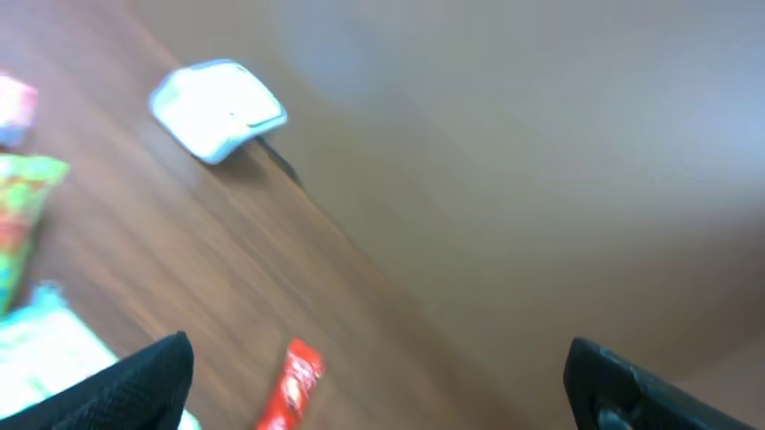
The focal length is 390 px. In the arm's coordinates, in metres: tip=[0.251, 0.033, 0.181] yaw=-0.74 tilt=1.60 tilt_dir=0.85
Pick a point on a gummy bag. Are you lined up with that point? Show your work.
Gummy bag: pixel (22, 227)
Going straight down, the gripper lands: below the image
Offset right in the image ~ -0.124 m
Offset up in the image ~ 0.122 m
Image right, in the arm's axes = (cos(yaw), sin(yaw)) = (cos(-0.74), sin(-0.74)) = (0.738, -0.674)
Image up, in the arm's axes = (-sin(yaw), cos(yaw)) = (0.674, 0.738)
Move = offset right * image right + offset up * image up = -0.124 * (0.738, -0.674) + 0.122 * (0.674, 0.738) = (-0.009, 0.174) m
New position = tip + move = (0.251, 0.033) + (-0.009, 0.174) = (0.242, 0.207) m
Length of the move = sqrt((-0.009)**2 + 0.174**2) = 0.174 m
Lined up (within 0.02 m)? 0.174 >= 0.02, so no
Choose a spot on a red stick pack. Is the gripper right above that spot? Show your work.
Red stick pack: pixel (287, 388)
Going straight down, the gripper lands: below the image
Offset right in the image ~ 0.083 m
Offset up in the image ~ 0.166 m
Image right, in the arm's axes = (cos(yaw), sin(yaw)) = (cos(-0.74), sin(-0.74)) = (0.738, -0.674)
Image up, in the arm's axes = (-sin(yaw), cos(yaw)) = (0.674, 0.738)
Move = offset right * image right + offset up * image up = 0.083 * (0.738, -0.674) + 0.166 * (0.674, 0.738) = (0.173, 0.067) m
New position = tip + move = (0.251, 0.033) + (0.173, 0.067) = (0.424, 0.100) m
Length of the move = sqrt(0.173**2 + 0.067**2) = 0.186 m
Lined up (within 0.02 m)? 0.186 >= 0.02, so no
